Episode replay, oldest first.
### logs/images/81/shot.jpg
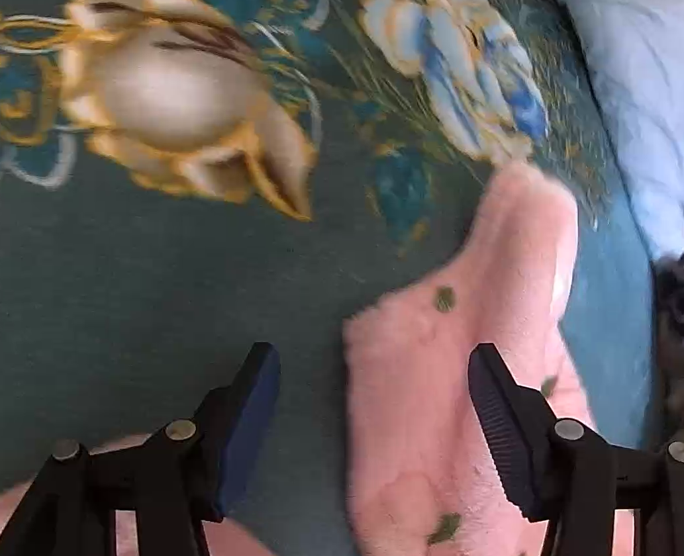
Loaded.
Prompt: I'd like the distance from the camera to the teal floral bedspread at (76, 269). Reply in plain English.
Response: The distance from the camera to the teal floral bedspread at (76, 269) is 10.6 cm.

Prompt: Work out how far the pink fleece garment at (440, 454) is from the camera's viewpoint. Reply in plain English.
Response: Measured from the camera, the pink fleece garment at (440, 454) is 13.4 cm away.

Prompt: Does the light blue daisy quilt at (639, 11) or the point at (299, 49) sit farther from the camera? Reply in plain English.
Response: Seen from the camera, of the light blue daisy quilt at (639, 11) and the point at (299, 49) the further one is the light blue daisy quilt at (639, 11).

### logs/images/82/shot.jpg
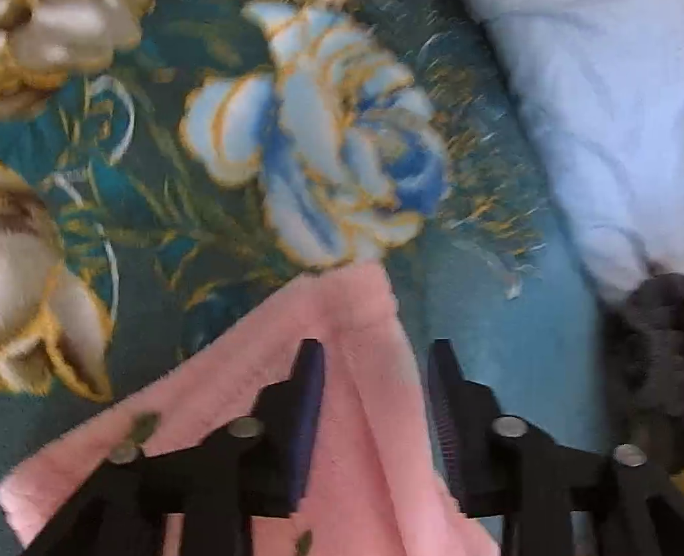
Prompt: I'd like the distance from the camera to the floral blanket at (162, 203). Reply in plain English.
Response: Seen from the camera, the floral blanket at (162, 203) lies at a depth of 17.1 cm.

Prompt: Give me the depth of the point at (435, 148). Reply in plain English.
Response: Judging by eye, the point at (435, 148) is 29.5 cm from the camera.

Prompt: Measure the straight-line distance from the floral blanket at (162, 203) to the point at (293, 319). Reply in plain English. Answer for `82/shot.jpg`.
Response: As the crow flies, the floral blanket at (162, 203) to the point at (293, 319) is 8.2 cm.

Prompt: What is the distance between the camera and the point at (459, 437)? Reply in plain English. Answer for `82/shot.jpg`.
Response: Relative to the camera, the point at (459, 437) sits at a depth of 8.2 cm.

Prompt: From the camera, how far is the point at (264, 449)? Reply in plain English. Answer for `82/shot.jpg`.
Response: The point at (264, 449) appears at a camera distance of 8.0 cm.

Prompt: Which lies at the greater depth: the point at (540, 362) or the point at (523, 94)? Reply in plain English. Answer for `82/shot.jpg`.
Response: Of the point at (540, 362) and the point at (523, 94), the one sitting further away is the point at (523, 94).

